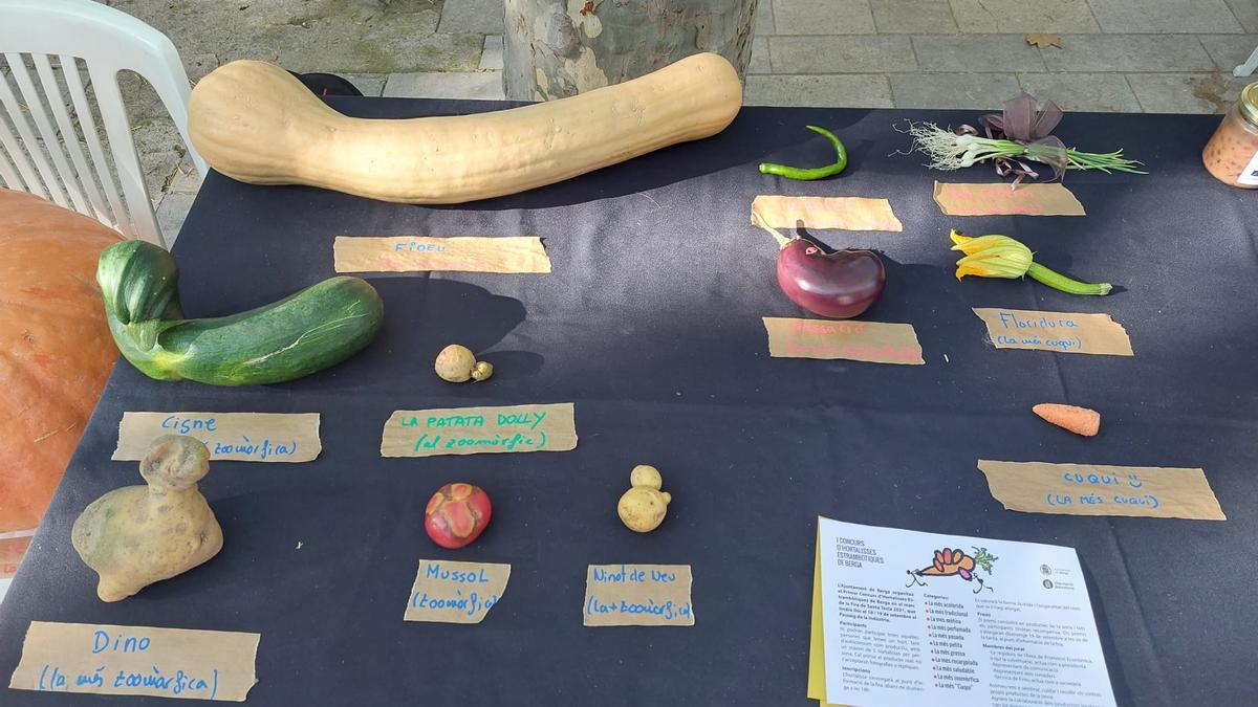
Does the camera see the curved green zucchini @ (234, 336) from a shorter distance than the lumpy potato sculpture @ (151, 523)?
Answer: Nope.
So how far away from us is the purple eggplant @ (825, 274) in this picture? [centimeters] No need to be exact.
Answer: 93
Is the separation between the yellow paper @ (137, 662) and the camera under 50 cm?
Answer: Nope.
